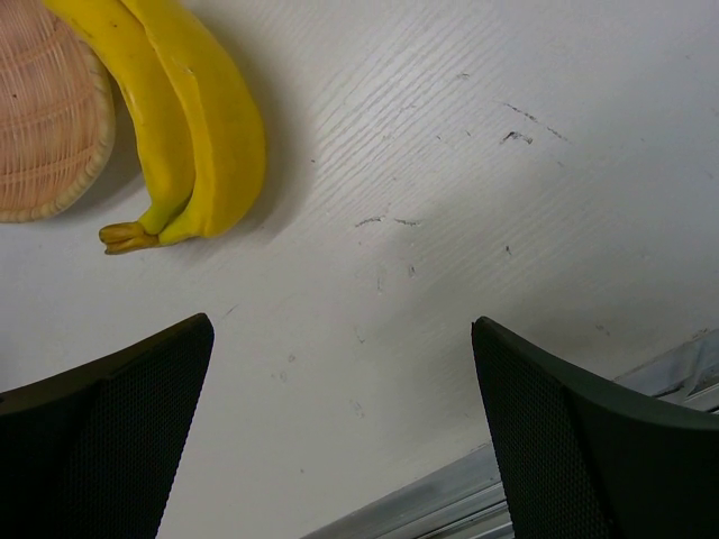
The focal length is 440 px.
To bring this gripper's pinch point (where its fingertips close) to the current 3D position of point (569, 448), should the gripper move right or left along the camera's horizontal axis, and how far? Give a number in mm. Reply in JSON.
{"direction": "right", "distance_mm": 45}

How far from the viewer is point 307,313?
0.271 meters

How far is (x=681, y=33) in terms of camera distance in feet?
0.593

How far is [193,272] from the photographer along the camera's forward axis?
295 mm

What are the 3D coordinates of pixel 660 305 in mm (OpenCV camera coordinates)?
(141, 14, 204)

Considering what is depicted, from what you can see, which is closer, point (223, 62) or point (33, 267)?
point (223, 62)

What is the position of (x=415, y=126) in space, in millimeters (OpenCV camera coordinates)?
(28, -77, 226)

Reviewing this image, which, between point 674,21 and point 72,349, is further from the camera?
point 72,349

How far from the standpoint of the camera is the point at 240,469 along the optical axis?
1.041 ft

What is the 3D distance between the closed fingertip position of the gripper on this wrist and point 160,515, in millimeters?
74

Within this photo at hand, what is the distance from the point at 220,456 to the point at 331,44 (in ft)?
0.933

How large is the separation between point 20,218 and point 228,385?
0.188 m

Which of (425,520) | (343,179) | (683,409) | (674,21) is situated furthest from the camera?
(425,520)

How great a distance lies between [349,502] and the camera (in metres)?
0.290

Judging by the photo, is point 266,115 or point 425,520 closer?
point 266,115

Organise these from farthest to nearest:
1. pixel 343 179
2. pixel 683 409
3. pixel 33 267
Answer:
pixel 33 267, pixel 343 179, pixel 683 409

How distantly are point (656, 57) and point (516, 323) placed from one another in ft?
0.438

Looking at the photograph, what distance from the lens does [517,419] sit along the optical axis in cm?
10.8

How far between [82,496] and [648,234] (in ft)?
0.746

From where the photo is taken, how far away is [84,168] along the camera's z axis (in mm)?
269

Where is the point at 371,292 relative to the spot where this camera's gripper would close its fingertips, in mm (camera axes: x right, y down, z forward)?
(13, -7, 104)

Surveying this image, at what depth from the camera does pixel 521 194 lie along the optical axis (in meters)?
0.215

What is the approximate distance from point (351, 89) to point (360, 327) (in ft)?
0.435

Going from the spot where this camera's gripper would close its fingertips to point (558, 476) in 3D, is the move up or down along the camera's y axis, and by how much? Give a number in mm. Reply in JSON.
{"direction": "down", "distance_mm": 23}

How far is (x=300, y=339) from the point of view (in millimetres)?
276

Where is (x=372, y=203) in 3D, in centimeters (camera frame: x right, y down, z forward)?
(0.7, -4.0, 24.2)

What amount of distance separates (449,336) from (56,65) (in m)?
0.310
